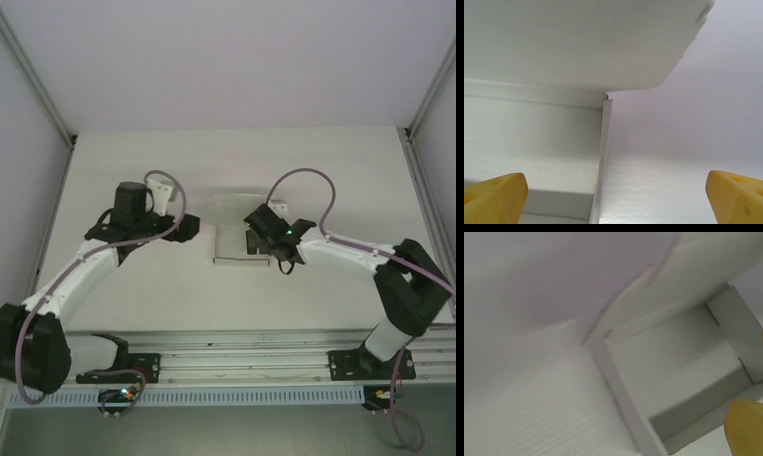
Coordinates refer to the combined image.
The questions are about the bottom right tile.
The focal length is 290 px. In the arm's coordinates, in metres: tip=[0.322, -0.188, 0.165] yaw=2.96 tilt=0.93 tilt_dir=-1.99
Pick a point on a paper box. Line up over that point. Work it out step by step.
Paper box: at (683, 372)
Going straight down, the gripper lands at: (520, 434)
Offset right in the picture ≈ 0.158 m
Offset up in the picture ≈ 0.059 m
Picture right, in the arm's axes = (cos(yaw), sin(yaw)) = (cos(2.96), sin(2.96)) = (-0.984, 0.181)
Picture up, in the arm's axes = (-sin(yaw), cos(yaw)) = (-0.181, -0.984)
Move = offset right × picture right + offset up × picture up = 0.158 × (-0.984, 0.181) + 0.059 × (-0.181, -0.984) = (-0.166, -0.029) m
Goal = tip + move = (0.322, -0.188) + (-0.166, -0.029) = (0.156, -0.217) m
Distance to move = √((-0.166)² + (-0.029)²) = 0.169 m
Lined up before moving (within 0.02 m)? 0.169 ≥ 0.02, so no
